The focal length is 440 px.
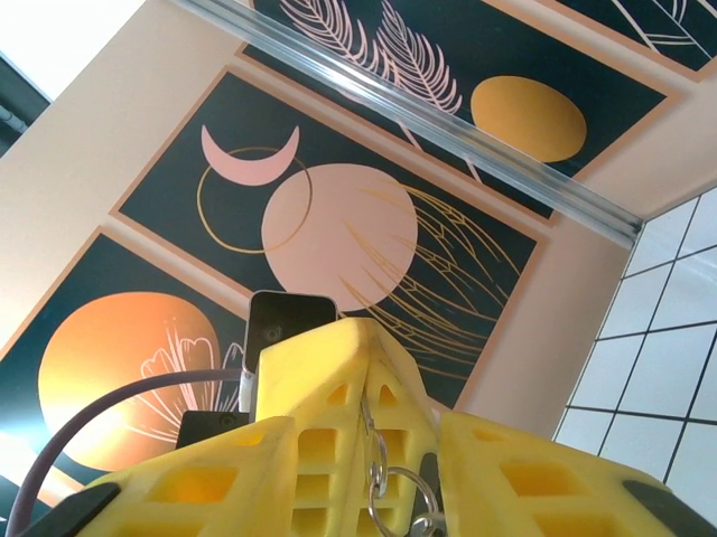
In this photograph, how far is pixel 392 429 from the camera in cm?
11.3

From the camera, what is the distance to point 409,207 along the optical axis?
0.732 metres

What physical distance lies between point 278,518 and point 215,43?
2.878ft

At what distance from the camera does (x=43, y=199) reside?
0.708 meters

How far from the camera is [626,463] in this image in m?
0.422

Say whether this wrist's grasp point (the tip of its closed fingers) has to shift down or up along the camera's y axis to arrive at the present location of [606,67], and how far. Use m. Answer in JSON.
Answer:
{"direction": "up", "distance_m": 0.276}

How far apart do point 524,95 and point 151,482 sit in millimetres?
674

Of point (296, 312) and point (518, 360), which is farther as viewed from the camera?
point (518, 360)

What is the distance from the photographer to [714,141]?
20.59 inches

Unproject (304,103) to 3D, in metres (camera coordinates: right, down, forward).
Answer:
(-0.094, -0.295, 0.766)

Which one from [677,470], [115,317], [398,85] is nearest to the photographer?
[677,470]

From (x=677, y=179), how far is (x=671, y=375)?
312mm

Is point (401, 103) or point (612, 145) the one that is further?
point (401, 103)

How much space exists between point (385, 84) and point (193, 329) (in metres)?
0.510

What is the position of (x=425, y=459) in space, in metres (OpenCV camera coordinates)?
(0.018, 0.050, 0.118)

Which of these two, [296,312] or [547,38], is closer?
[296,312]

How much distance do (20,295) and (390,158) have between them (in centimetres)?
62.0

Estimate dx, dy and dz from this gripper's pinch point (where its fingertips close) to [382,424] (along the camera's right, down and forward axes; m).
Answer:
(0.004, 0.004, 0.019)

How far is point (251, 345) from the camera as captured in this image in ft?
0.643

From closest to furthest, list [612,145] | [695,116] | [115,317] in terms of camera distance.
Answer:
[695,116] < [612,145] < [115,317]

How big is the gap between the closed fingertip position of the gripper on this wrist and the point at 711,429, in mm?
397

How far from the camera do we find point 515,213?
73.6cm

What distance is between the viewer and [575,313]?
695 millimetres

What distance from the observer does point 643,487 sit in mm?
61

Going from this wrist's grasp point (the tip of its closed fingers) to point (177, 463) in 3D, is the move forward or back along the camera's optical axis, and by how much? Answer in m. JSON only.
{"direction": "back", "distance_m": 0.023}

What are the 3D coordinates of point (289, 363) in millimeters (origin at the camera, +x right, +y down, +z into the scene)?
(-19, 24, 120)

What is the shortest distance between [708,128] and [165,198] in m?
0.755
